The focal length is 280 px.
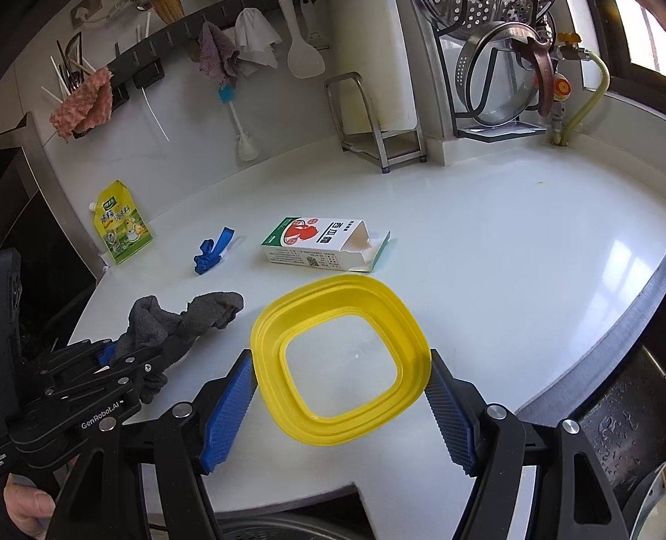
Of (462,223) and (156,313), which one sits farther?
(462,223)

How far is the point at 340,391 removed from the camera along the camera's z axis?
16.3 centimetres

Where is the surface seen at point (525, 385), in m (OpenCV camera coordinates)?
(0.114, 0.066, 0.125)

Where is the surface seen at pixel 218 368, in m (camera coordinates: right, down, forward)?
(-0.095, 0.080, 0.205)

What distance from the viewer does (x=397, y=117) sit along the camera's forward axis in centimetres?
31.3

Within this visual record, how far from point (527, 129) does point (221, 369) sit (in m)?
0.50

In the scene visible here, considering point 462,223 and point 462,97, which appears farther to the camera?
point 462,97

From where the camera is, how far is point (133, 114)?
0.41 meters

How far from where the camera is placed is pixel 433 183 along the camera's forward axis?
34.8 cm

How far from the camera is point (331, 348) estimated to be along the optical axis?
0.19 meters

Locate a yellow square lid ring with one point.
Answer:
(338, 357)

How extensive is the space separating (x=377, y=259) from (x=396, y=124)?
0.662 feet

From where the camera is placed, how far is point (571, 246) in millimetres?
192

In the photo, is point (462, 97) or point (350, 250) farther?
point (462, 97)

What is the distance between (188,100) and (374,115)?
1.287ft

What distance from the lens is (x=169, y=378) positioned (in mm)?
209

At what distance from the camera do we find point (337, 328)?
20.4cm

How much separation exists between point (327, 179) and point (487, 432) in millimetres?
452
